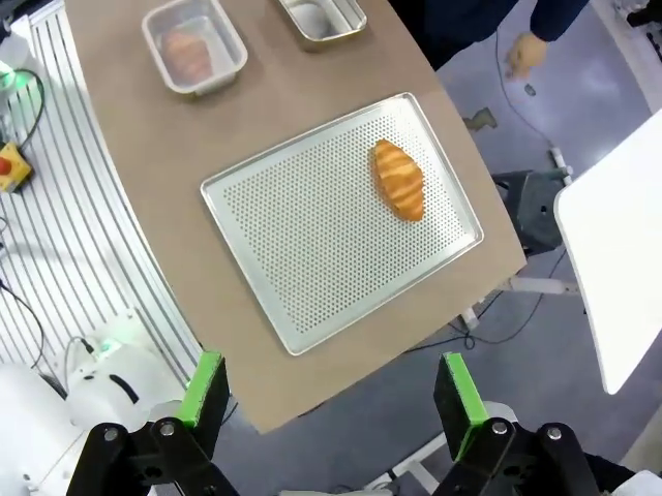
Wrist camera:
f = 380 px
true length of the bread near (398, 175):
12 cm
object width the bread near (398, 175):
7 cm
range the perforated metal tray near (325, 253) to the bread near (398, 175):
17 cm
